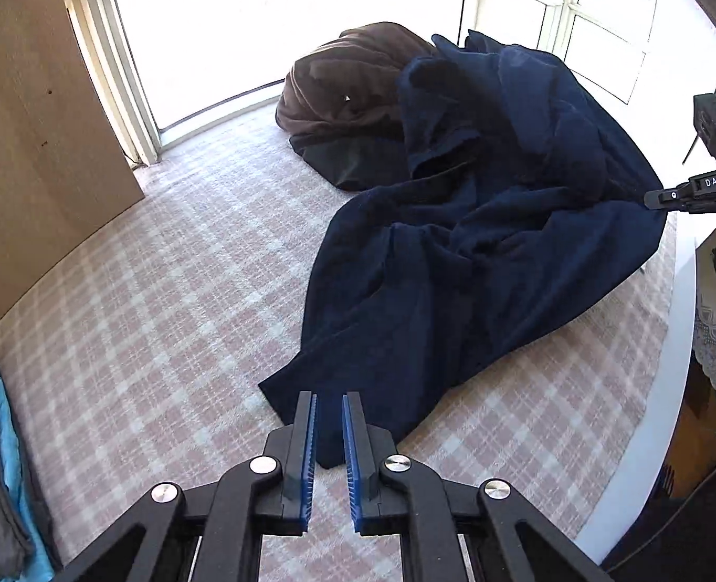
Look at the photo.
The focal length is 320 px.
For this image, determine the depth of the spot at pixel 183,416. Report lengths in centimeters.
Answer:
21 cm
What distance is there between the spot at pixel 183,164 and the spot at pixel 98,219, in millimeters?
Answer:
146 mm
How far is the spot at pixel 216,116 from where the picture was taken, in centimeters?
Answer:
45 cm
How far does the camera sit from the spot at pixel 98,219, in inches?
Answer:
12 in
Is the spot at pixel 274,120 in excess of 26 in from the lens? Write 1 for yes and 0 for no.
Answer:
0
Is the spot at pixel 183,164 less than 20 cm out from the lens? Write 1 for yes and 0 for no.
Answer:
0
